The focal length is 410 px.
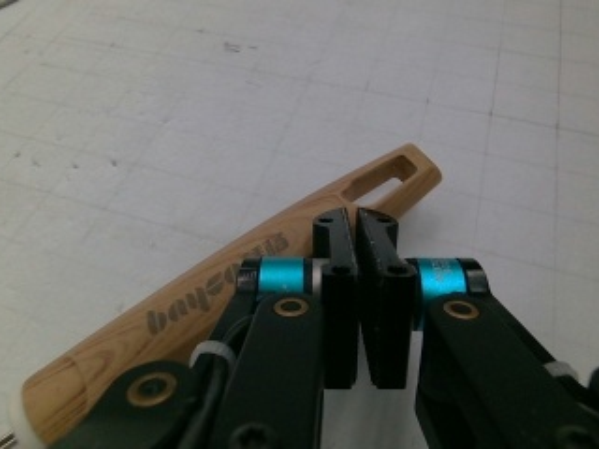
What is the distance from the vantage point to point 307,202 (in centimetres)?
10.2

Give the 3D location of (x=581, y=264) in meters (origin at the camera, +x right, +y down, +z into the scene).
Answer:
(0.085, 0.012, 0.119)

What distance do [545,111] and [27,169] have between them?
0.197 metres

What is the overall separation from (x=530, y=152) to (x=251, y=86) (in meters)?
0.110

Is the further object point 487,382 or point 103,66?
point 103,66

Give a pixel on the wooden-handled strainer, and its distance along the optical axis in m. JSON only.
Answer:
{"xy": [199, 309], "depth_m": 0.090}

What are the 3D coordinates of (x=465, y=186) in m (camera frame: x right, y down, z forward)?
(0.057, -0.013, 0.137)

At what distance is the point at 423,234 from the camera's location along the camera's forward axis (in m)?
0.128

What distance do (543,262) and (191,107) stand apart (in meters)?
0.139

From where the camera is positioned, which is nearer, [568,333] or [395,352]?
[395,352]

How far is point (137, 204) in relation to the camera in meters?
0.142

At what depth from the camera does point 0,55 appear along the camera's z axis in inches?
7.57

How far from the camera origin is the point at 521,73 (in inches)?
6.41

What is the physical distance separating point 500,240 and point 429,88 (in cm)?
7.1

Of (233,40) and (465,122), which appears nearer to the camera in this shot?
(465,122)

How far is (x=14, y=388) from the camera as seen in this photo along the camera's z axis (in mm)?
113

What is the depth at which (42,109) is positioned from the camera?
0.171 meters

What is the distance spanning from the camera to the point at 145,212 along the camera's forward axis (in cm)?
14.0
